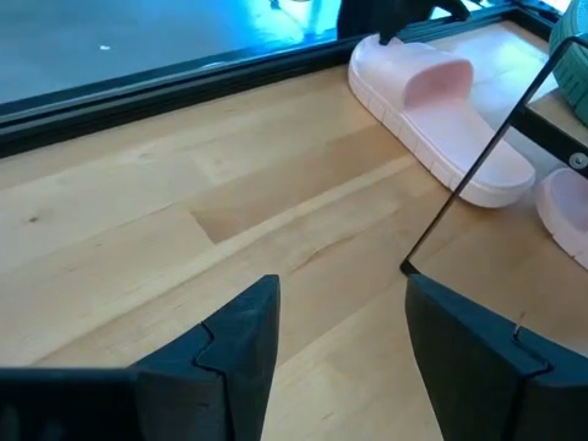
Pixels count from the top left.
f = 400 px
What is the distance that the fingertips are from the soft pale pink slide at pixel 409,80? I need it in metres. about 0.332 m
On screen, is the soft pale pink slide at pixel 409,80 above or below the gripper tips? above
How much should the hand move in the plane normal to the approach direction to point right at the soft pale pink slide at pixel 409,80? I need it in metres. 0.097 m to the right, 0.056 m up
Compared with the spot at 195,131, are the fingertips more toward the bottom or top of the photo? bottom
